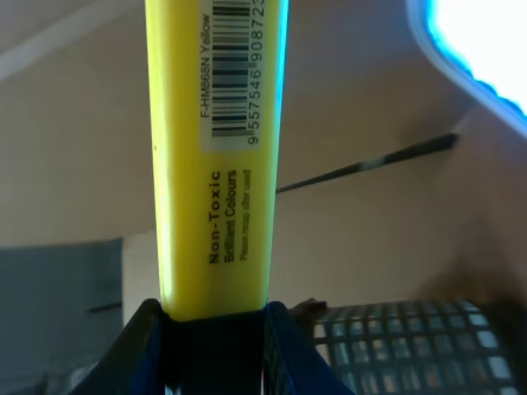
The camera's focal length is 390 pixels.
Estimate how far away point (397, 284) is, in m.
0.649
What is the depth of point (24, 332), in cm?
217.9
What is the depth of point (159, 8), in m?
0.068
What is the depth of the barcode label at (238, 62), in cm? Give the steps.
Physical size: about 1.2 cm
Edge pixels: (199, 62), (262, 62)
Size in the image = 262 - 199 = 63 px
Depth = focal length * physical size / size in the image = 390 * 1.2 / 63 = 7.4 cm
